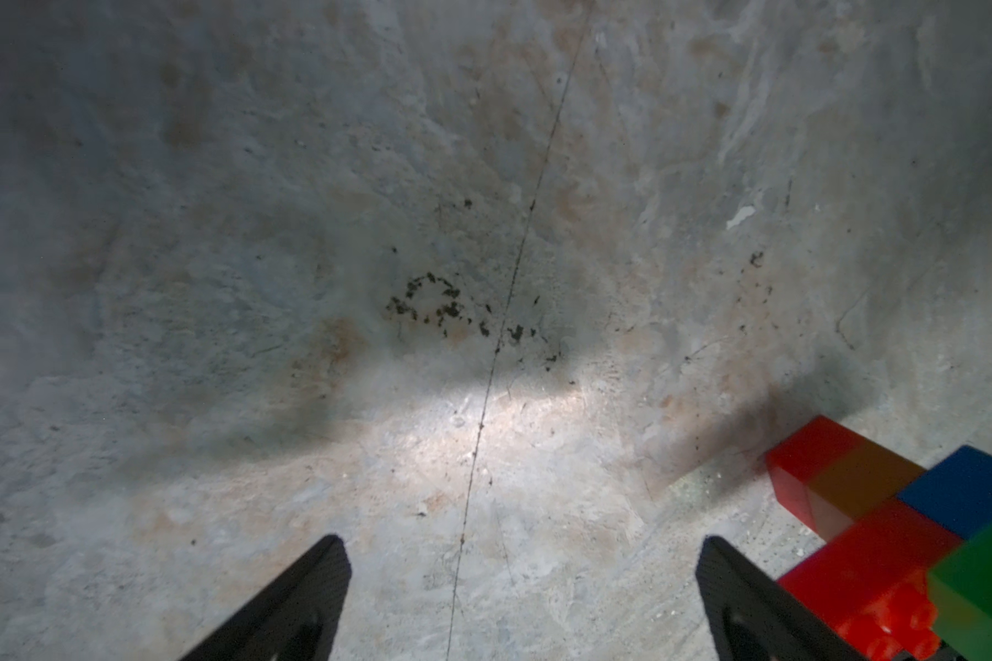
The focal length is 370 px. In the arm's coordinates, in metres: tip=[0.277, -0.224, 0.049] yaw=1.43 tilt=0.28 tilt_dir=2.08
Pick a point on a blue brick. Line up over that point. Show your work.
Blue brick: pixel (942, 497)
Going straight down, the gripper lands at: (497, 454)
Gap right in the image ≈ 0.150 m
Gap up in the image ≈ -0.012 m
Image right, in the arm's axes = (cos(yaw), sin(yaw)) = (cos(1.43), sin(1.43)) = (0.140, 0.990)
Image up, in the arm's axes = (-sin(yaw), cos(yaw)) = (-0.990, 0.140)
Move = gap right * image right + gap up * image up = 0.150 * (0.140, 0.990) + (-0.012) * (-0.990, 0.140) = (0.033, 0.147) m
New position = tip + move = (0.277, -0.224) + (0.033, 0.147) = (0.310, -0.077) m
Distance to move = sqrt(0.033^2 + 0.147^2) = 0.151 m
Lined up before moving (within 0.02 m)? 0.151 >= 0.02, so no
